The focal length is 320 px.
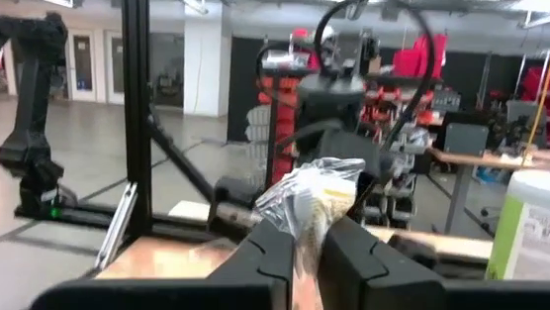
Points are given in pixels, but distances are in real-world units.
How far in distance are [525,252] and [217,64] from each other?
491.7cm

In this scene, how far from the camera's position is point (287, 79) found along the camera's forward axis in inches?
95.35

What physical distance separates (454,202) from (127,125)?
2458 mm

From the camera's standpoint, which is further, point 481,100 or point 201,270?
point 481,100

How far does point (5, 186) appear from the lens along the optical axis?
9.280 feet

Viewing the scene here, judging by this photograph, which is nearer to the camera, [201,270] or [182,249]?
[201,270]

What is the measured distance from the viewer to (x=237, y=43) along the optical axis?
429.1 cm

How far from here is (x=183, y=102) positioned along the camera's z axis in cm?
511.2

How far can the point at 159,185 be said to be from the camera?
10.356 feet

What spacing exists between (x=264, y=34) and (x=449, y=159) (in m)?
3.566

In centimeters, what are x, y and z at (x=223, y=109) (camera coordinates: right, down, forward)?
(-83.3, -72.9, 508.7)

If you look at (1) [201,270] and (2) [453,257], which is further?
(2) [453,257]

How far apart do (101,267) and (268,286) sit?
581 millimetres

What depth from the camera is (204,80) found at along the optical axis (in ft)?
16.426

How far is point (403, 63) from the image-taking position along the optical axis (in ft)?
6.659

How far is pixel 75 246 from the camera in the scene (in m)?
2.039

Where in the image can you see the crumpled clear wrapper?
(310,198)

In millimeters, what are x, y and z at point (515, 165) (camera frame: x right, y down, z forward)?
(1402, 63, 1852)
